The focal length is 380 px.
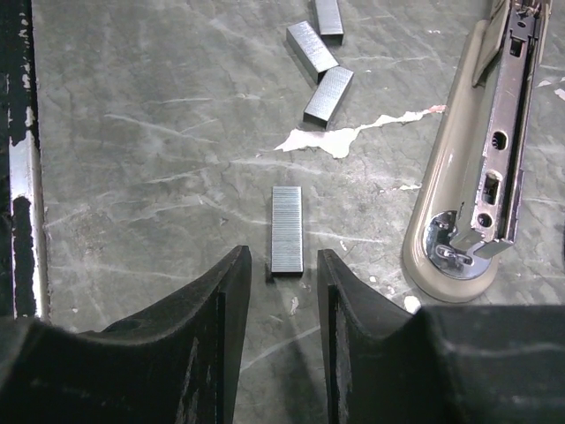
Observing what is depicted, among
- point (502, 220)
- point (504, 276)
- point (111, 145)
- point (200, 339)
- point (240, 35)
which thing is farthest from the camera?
point (240, 35)

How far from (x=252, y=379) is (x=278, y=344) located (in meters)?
0.015

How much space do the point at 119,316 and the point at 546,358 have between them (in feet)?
0.474

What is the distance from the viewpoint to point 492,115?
0.152 metres

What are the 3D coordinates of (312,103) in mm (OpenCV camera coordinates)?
(14, -50, 176)

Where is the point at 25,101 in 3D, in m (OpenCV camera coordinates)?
(-0.121, -0.052, 0.183)

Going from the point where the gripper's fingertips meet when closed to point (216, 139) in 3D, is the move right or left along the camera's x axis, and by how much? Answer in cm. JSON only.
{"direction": "left", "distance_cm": 3.1}

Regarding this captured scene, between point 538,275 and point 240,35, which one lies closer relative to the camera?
point 538,275

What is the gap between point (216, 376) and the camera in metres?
0.091

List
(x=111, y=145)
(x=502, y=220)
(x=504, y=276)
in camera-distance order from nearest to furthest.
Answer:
(x=502, y=220) < (x=504, y=276) < (x=111, y=145)

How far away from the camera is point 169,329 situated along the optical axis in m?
0.075

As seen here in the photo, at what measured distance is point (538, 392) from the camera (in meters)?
0.029

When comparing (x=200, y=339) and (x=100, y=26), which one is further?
(x=100, y=26)

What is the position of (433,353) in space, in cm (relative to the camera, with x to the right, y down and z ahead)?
(1.3, 1.2, 3.2)

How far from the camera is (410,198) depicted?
0.166 metres

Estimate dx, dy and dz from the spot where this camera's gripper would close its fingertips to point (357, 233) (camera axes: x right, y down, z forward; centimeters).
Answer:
(3.1, -0.9, 1.0)

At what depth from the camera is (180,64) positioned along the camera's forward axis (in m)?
0.194

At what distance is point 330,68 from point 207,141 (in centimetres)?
6.9

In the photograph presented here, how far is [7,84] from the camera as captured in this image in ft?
0.613

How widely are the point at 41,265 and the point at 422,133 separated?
0.173 meters

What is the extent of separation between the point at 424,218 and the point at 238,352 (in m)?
0.089

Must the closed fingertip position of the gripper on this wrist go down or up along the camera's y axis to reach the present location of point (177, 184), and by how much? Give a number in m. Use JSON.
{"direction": "up", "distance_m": 0.030}

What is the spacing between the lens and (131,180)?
16.8cm

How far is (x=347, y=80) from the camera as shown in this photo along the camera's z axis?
0.181m

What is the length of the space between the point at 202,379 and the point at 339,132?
0.131 m

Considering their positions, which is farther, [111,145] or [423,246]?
[111,145]

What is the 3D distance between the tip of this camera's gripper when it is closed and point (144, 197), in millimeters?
66
